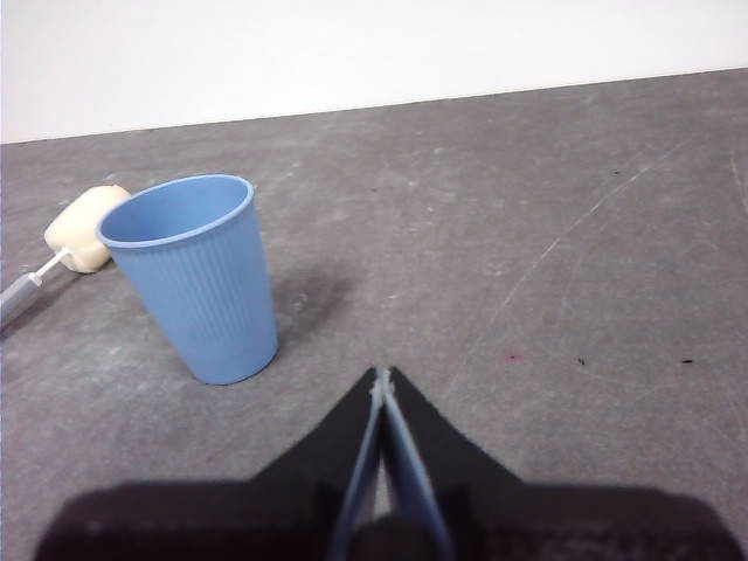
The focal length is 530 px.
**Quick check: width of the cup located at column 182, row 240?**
72 millimetres

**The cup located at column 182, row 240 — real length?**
121 millimetres

